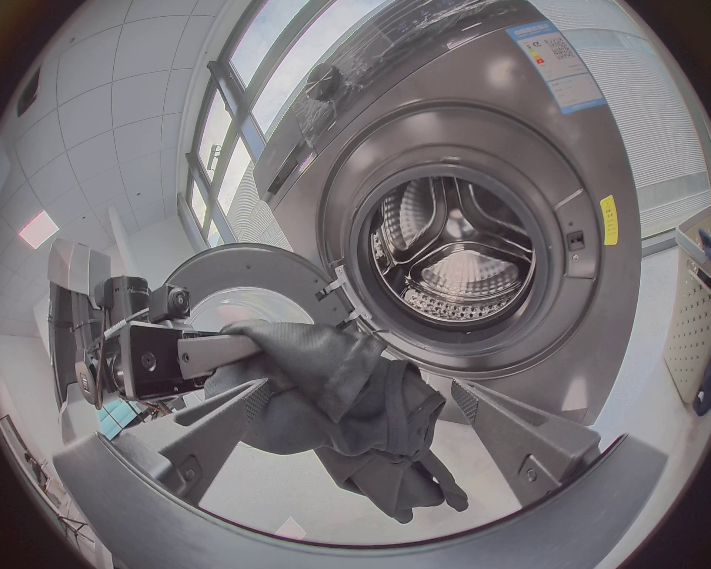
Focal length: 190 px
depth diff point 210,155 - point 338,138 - 136.9 cm.
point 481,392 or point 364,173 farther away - Point 364,173.
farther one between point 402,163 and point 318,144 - Point 318,144.
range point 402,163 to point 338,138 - 10.3 cm.
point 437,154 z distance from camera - 19.3 cm.
